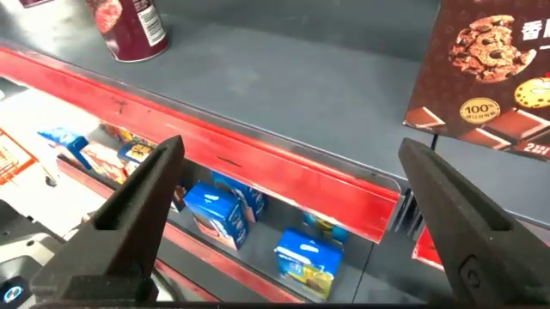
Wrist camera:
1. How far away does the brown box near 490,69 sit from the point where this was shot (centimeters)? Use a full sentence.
The camera is separated from the brown box near 490,69 by 15.3cm.
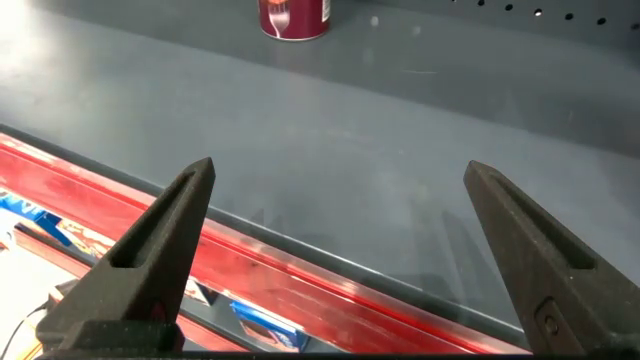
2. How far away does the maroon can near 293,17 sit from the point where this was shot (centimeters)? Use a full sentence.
The camera is separated from the maroon can near 293,17 by 27.6cm.
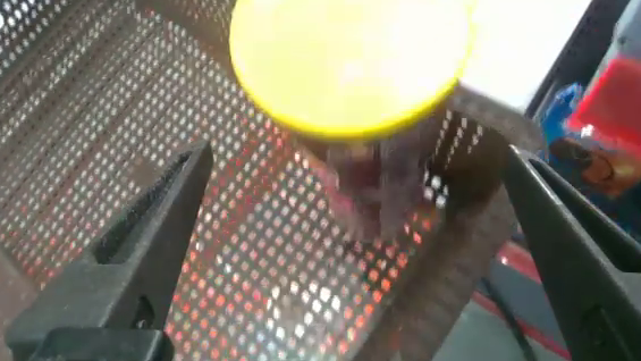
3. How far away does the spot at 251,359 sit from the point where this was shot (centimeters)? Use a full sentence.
The camera is separated from the spot at 251,359 by 27.7cm.
